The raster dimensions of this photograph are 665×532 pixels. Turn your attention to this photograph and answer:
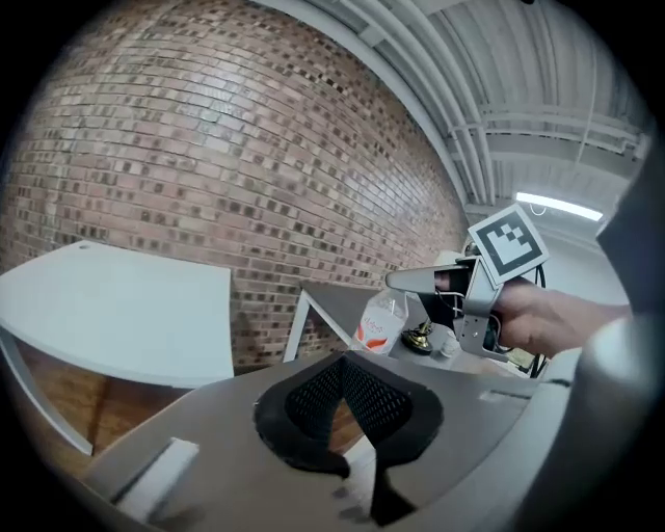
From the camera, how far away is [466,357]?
527 millimetres

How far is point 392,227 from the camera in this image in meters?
1.23

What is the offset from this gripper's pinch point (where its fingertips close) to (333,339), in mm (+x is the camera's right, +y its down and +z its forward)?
(-34, 542, 1124)

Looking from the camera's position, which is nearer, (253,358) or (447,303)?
(447,303)

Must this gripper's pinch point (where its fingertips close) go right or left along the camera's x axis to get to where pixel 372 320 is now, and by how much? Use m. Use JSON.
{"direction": "right", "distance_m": 0.042}

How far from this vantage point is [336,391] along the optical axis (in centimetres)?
9.2

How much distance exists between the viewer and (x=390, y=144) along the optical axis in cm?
95.8

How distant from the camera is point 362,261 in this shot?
1.16m

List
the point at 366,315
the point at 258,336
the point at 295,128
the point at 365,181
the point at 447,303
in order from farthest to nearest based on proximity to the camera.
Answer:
the point at 365,181
the point at 258,336
the point at 295,128
the point at 366,315
the point at 447,303

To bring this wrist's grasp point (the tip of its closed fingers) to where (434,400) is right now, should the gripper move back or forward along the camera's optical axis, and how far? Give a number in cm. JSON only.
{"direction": "back", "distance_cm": 6.2}

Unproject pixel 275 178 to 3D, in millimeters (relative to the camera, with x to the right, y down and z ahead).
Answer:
(-289, -431, 664)

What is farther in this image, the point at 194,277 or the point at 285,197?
the point at 285,197

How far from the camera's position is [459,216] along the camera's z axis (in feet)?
6.99

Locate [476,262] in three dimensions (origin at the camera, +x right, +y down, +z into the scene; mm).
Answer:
(137, -5, 122)

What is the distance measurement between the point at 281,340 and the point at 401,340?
76.8 cm

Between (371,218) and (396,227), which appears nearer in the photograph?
(371,218)

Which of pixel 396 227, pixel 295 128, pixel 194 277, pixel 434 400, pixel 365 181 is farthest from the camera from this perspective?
pixel 396 227

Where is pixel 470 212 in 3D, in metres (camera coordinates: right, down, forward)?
(2.310, -0.957, 2.127)

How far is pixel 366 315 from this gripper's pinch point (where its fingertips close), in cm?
11.0

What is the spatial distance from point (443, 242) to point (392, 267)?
119.1 centimetres

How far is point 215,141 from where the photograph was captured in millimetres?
460

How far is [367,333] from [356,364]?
129 millimetres

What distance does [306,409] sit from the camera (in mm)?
65

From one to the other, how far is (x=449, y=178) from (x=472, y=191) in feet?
3.48

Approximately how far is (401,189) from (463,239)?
2.46m

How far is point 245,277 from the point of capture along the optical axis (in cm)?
73.2

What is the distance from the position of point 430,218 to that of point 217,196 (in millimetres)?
1886
